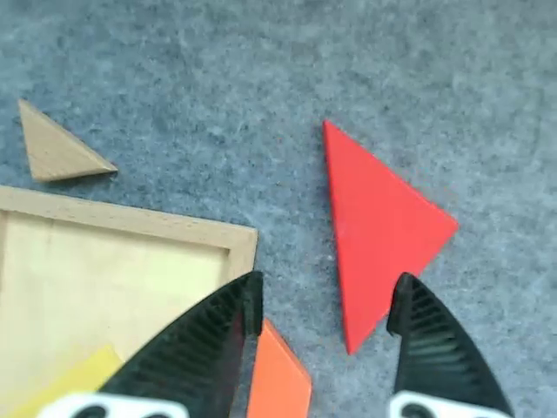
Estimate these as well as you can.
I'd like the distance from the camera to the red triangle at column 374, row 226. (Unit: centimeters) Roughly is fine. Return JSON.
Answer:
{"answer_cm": 16}
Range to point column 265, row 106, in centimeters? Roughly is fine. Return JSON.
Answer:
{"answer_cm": 17}
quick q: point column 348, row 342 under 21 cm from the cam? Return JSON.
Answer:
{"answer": true}
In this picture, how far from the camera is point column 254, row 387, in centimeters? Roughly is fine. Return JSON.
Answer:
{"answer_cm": 16}
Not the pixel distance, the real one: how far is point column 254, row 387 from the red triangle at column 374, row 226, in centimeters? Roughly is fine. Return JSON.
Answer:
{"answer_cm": 8}
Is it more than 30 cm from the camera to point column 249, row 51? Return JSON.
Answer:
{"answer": false}
